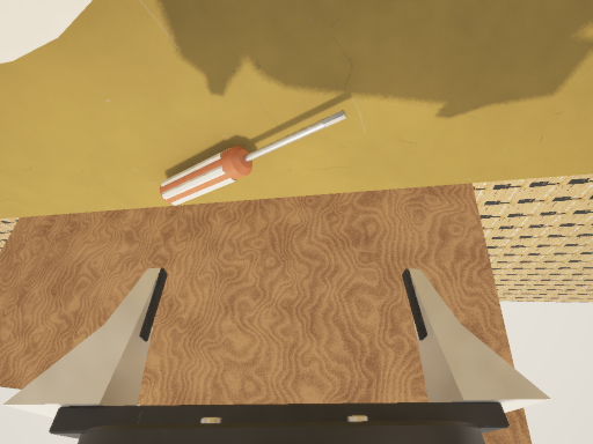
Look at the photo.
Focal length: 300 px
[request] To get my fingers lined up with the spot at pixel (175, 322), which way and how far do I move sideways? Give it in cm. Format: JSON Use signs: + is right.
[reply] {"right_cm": -17.8}
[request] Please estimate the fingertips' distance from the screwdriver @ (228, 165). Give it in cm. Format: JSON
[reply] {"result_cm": 6.7}
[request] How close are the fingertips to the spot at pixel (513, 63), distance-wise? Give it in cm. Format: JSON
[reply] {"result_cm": 11.4}
